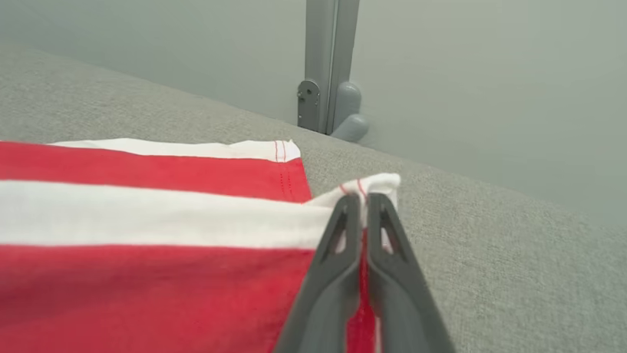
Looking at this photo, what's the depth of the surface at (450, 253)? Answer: 0.224 metres or so.
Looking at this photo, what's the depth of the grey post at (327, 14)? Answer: 0.523 metres or so.
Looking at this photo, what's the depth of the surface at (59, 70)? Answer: 0.349 metres or so.
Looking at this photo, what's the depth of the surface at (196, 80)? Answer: 0.690 metres or so.
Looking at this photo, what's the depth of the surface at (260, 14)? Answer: 0.557 metres or so.
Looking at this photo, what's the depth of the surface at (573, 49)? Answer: 0.428 metres or so.
